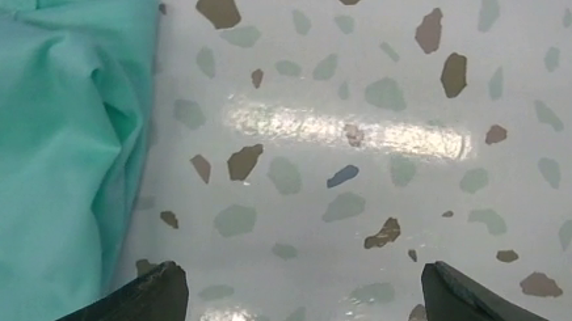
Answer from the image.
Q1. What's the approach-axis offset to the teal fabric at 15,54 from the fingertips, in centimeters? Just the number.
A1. 8.5

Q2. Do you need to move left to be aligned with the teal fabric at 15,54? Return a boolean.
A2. true

